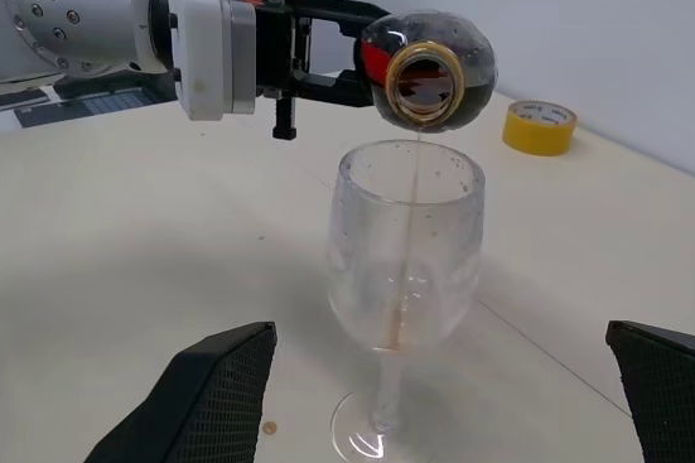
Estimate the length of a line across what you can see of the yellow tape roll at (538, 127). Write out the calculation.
True span: about 8.7 cm
Edges: (505, 120), (572, 135)
Apparent span = sqrt((572 - 505)^2 + (135 - 120)^2) = 69 px
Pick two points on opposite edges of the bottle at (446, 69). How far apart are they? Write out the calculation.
True span: about 5.5 cm
Edges: (368, 79), (494, 64)
Apparent span = sqrt((494 - 368)^2 + (79 - 64)^2) = 127 px
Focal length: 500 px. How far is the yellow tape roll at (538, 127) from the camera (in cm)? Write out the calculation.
Distance from the camera = focal length * true span / apparent span = 500 * 8.7 / 69 = 63.0 cm
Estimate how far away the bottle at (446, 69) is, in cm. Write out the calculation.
Distance from the camera = focal length * true span / apparent span = 500 * 5.5 / 127 = 21.7 cm
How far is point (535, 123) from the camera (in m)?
0.631
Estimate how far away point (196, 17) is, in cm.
21.3
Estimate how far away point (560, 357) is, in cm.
36.6
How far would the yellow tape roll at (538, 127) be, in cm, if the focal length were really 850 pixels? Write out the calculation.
Distance from the camera = focal length * true span / apparent span = 850 * 8.7 / 69 = 107.2 cm
